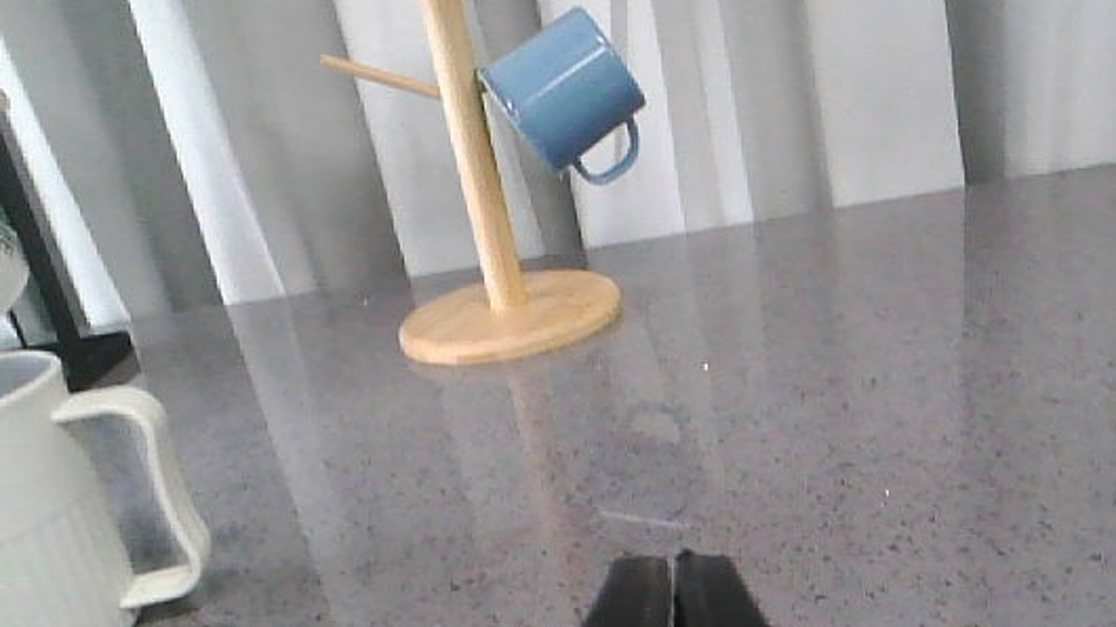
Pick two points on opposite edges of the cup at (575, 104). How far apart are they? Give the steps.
Actual size ≈ 6.7 cm
Edges: (527, 139), (627, 68)
Apparent size = √((627 − 527)² + (139 − 68)²) = 123 px
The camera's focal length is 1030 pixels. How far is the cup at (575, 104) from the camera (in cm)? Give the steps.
Distance from the camera = focal length × actual size ÷ apparent size = 1030 × 6.7 ÷ 123 = 56.1 cm
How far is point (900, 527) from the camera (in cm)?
34.6
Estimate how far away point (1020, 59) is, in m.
0.726
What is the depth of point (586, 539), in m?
0.370
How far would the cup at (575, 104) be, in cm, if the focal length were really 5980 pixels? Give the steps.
Distance from the camera = focal length × actual size ÷ apparent size = 5980 × 6.7 ÷ 123 = 325.7 cm
